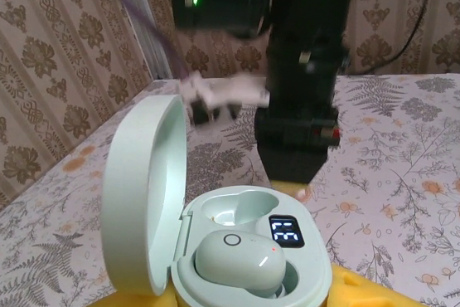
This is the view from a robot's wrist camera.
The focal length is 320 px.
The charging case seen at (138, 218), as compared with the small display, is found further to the left in the image.
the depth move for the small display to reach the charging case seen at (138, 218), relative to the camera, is closer
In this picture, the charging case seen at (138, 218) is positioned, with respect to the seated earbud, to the left.
